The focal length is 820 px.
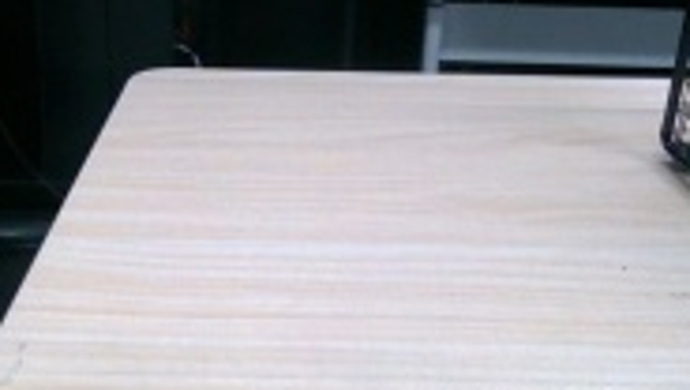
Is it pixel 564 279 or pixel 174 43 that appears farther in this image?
pixel 174 43

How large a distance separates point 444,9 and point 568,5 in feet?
1.078

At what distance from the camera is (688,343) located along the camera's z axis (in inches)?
10.75

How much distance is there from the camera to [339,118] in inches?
17.22

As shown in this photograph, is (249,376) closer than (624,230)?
Yes

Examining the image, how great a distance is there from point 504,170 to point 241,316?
17.0 centimetres

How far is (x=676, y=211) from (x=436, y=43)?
1.698 m

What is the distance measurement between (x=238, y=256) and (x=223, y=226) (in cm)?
2.3

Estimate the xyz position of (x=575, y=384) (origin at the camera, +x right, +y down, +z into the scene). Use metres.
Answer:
(0.067, 0.055, 0.250)

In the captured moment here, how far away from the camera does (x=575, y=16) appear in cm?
209.5

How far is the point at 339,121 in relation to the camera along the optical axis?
434 mm

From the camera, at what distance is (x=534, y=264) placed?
0.312 metres

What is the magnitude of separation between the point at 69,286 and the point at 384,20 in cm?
175.9

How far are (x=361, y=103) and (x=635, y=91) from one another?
0.172 metres

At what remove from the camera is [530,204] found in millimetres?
358

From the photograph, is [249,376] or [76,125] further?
[76,125]

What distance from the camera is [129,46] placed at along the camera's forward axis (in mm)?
1500

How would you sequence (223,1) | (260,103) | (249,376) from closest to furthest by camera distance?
(249,376), (260,103), (223,1)

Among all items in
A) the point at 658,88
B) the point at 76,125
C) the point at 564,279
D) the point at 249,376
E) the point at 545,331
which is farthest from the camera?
the point at 76,125

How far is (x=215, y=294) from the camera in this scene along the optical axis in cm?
27.7

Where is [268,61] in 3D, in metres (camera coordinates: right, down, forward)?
(-0.173, -0.296, 1.787)

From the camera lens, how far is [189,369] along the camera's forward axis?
0.241m

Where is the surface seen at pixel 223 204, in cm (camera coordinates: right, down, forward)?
(-5.1, 0.4, 33.9)
